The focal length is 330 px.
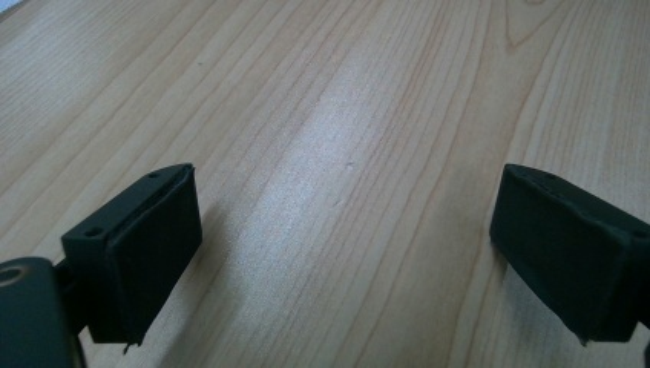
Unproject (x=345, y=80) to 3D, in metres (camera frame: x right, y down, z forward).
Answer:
(0.008, -0.039, 0.125)

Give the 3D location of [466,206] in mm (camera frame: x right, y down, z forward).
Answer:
(45, 7, 104)

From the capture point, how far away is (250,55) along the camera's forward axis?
131 millimetres

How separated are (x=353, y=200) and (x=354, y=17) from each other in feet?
0.270

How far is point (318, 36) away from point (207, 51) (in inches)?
1.76

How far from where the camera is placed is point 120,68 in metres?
0.129

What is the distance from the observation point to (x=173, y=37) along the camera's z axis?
0.445ft

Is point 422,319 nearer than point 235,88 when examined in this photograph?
Yes

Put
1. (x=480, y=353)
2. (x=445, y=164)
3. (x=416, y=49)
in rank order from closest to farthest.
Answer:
(x=480, y=353), (x=445, y=164), (x=416, y=49)

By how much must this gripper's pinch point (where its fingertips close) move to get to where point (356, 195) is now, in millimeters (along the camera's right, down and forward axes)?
(0, 2, -5)

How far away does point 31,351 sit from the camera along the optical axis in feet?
0.145

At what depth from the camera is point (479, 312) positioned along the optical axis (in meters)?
0.092

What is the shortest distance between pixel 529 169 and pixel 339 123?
60 millimetres

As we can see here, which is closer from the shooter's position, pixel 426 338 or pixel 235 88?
pixel 426 338

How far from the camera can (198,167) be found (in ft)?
0.365

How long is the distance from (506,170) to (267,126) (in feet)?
0.250

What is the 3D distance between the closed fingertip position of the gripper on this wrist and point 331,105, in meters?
0.033

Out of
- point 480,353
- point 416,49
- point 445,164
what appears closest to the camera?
point 480,353

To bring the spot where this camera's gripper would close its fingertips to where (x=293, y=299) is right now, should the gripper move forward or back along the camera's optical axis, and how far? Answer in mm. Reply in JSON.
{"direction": "back", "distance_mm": 18}

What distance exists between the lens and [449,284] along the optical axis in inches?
3.73

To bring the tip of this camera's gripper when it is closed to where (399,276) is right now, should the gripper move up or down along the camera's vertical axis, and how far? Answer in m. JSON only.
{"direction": "down", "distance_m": 0.025}

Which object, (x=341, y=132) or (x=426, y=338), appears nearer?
(x=426, y=338)

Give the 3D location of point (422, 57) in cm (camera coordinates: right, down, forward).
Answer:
(3.8, -5.0, 13.0)

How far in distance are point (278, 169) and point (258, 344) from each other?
52 millimetres

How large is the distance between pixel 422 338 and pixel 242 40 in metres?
0.125

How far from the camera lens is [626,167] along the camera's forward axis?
109 mm

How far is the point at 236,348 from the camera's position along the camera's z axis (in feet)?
0.291
